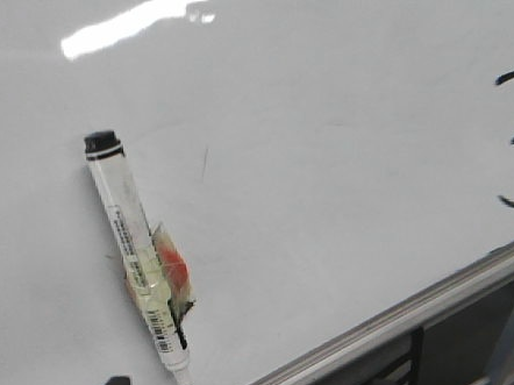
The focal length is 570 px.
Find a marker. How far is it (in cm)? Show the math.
Location: (104, 150)
Opposite edges: (126, 271), (158, 260)
Size in the image = √((158 - 126)² + (271 - 260)²) = 34 px
Actual size ≈ 1.5 cm
Depth = focal length · actual size / size in the image = 570 · 1.5 / 34 = 25.1 cm
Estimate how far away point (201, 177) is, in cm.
27.8
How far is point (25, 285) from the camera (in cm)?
26.5
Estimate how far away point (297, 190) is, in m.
0.296
